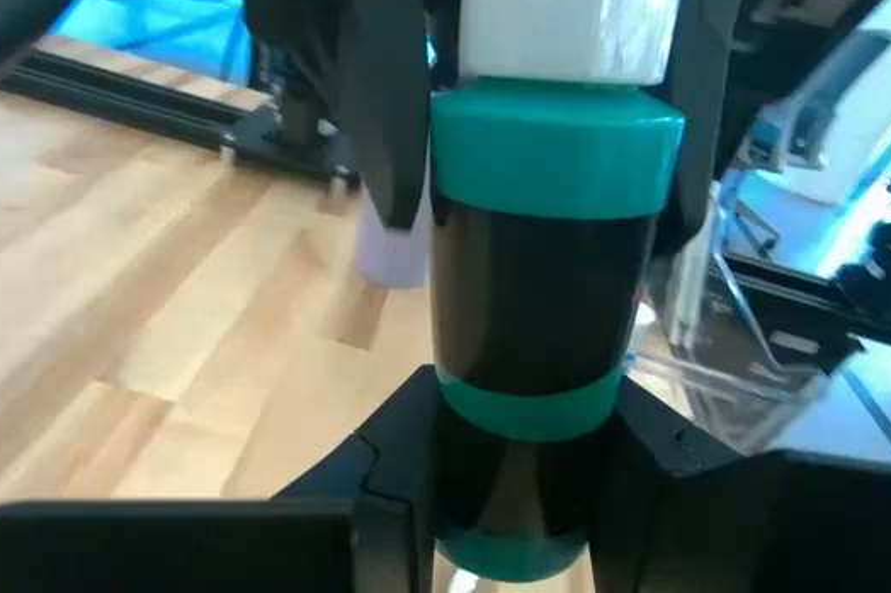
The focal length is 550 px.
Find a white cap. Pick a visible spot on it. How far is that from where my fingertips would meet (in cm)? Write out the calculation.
Where the fingertips would meet: pixel (491, 388), depth ≈ 11.0 cm
White cap: pixel (563, 31), depth ≈ 6.8 cm
Forward = object depth - fingertip depth = 6.8 - 11.0 = -4.2 cm
Right of the fingertips ≈ 0.5 cm
Down from the fingertips ≈ -5.2 cm
Distance = sqrt(forward^2 + right^2 + down^2) = sqrt((-4.2)^2 + 0.5^2 + (-5.2)^2) = 6.7 cm
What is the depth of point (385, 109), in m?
0.074
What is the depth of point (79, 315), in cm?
31.8
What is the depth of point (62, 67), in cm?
55.5
